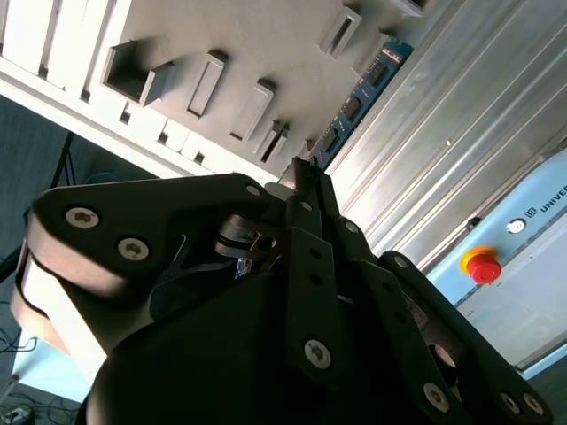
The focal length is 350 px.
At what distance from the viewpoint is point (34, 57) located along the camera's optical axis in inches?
12.25

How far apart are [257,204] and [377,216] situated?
28.6 cm

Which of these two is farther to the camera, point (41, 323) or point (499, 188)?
point (499, 188)

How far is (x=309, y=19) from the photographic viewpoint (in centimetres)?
27.8

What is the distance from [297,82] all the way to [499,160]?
8.28 inches

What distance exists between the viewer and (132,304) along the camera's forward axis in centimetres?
7.5

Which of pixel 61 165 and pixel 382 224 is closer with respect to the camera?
pixel 382 224

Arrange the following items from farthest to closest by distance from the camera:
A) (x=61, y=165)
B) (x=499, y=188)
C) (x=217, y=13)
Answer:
(x=61, y=165)
(x=499, y=188)
(x=217, y=13)

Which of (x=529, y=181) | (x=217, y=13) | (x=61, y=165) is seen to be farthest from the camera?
(x=61, y=165)

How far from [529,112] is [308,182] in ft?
0.919

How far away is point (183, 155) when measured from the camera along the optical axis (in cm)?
35.4

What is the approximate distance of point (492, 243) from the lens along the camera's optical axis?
0.340 meters

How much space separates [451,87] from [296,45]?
0.460ft

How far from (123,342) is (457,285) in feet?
1.250

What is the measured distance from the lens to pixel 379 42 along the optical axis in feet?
0.883

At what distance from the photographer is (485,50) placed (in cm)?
28.9

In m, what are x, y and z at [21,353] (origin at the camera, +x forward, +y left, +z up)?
(1.652, 1.240, -0.685)

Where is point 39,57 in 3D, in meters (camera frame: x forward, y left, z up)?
(0.311, 0.218, 0.137)

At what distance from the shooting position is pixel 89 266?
0.070m

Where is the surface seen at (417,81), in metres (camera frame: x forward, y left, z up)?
(0.303, -0.118, 0.111)

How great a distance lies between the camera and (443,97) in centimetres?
31.0

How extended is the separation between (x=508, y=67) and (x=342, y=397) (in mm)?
330

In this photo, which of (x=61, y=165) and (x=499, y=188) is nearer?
(x=499, y=188)
